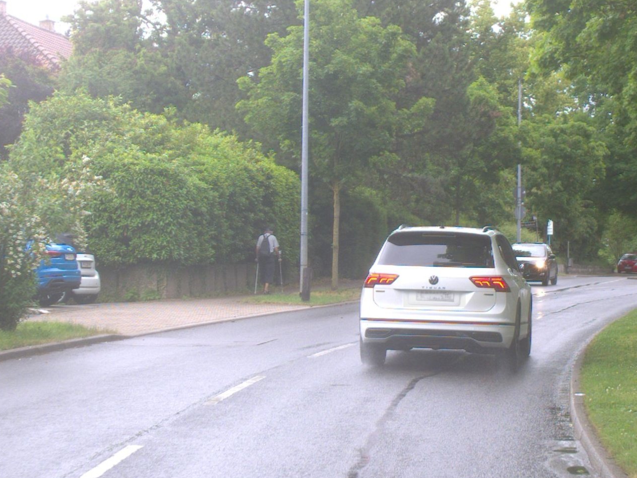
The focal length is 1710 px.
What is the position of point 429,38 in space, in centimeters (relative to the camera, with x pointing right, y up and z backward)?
(329, 591, -5070)

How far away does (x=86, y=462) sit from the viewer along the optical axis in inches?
438

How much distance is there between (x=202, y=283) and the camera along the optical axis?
129 feet

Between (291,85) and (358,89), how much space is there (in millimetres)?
1667

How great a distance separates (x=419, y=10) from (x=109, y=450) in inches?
1561

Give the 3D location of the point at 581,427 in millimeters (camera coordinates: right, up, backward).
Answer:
(2170, -1547, -14099)

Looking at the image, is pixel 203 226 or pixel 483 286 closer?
pixel 483 286

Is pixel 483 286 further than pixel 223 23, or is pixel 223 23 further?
pixel 223 23

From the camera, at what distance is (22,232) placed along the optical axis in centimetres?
2188

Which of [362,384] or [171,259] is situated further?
[171,259]

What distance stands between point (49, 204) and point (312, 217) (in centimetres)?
2431

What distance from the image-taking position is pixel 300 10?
49.6 metres

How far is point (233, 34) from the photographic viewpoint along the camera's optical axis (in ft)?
186

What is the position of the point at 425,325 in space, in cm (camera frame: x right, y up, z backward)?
(116, -93, -1851)

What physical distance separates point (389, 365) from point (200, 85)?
125ft

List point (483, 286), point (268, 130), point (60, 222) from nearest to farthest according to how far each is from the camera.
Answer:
point (483, 286), point (60, 222), point (268, 130)

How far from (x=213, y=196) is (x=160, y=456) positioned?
2704 cm

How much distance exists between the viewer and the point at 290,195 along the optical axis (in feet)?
147

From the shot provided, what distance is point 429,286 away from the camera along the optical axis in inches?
731

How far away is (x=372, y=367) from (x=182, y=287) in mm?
19387

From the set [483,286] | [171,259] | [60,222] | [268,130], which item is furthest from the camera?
[268,130]

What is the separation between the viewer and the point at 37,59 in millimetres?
54665

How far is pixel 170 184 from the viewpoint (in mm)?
37063
